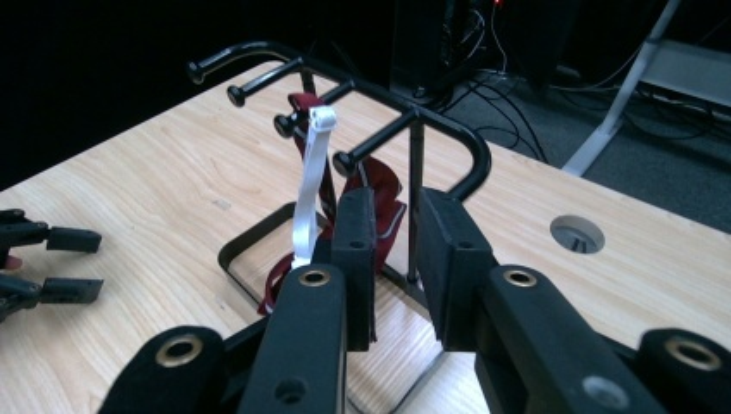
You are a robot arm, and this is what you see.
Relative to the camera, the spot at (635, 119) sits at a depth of 156.3 cm.
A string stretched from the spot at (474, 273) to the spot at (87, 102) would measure 104.5 cm.
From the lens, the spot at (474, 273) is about 7.8 cm away.
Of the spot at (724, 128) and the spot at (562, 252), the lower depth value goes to the spot at (562, 252).
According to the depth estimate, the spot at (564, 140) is 148.3 cm from the camera.
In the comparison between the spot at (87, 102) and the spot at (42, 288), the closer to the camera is the spot at (42, 288).
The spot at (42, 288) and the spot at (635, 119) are 193.7 cm apart.
